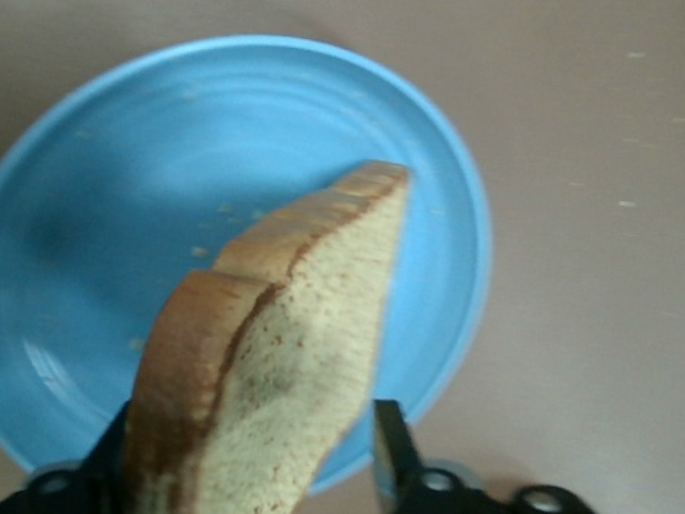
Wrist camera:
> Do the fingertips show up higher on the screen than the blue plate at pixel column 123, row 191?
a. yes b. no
b
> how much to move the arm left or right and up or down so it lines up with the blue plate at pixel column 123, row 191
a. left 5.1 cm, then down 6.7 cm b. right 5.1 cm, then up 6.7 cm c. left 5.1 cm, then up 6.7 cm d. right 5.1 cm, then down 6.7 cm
c
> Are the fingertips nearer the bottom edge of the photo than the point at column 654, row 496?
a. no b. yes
a
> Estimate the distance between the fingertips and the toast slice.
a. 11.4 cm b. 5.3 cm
b
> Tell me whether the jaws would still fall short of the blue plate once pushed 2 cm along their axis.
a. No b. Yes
b
